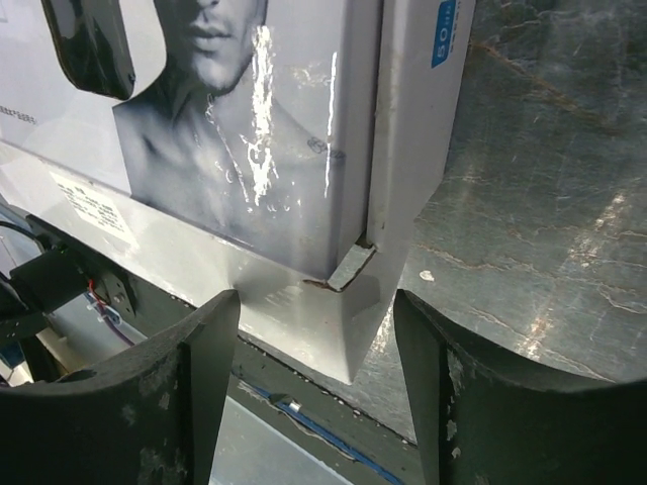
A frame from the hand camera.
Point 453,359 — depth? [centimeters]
8.5 centimeters.
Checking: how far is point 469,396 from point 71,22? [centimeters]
14.7 centimeters.
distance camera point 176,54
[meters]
0.103 meters.
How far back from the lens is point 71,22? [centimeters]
11.7 centimeters.
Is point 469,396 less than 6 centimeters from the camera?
No.
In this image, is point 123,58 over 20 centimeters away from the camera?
No.
